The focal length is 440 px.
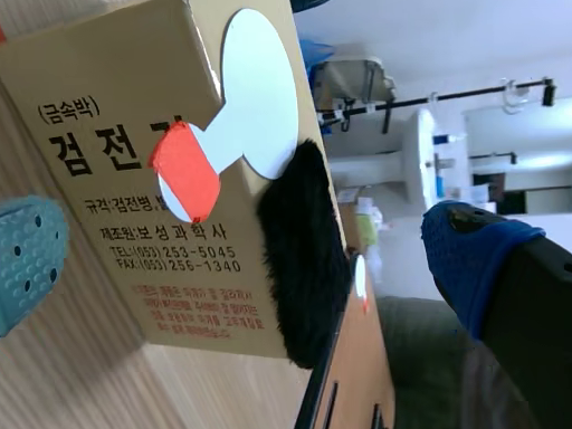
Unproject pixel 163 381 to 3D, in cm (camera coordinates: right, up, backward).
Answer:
(-7.9, -10.8, -28.5)

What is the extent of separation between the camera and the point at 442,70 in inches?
93.75

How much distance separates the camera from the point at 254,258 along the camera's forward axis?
192 mm

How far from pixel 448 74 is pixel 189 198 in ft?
8.481

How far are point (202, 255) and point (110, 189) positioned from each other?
0.167 feet

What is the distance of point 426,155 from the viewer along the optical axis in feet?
7.438

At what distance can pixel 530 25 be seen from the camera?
6.282ft

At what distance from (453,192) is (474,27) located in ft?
2.959

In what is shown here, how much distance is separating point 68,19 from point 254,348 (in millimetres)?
198

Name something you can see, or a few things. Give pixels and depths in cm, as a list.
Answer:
- box (101, 205): 20.3 cm
- paddle (256, 93): 18.1 cm

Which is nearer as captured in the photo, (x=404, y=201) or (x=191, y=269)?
(x=191, y=269)

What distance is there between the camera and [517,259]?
0.270 feet

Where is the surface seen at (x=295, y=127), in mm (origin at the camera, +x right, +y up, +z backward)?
(5, 43, -217)

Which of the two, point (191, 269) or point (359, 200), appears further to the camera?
point (359, 200)

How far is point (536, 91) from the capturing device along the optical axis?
1.817 meters

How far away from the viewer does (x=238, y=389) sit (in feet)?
1.198

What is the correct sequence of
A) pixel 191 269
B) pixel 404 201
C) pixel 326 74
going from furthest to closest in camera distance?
pixel 404 201
pixel 326 74
pixel 191 269

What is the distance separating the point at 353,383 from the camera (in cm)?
67.1
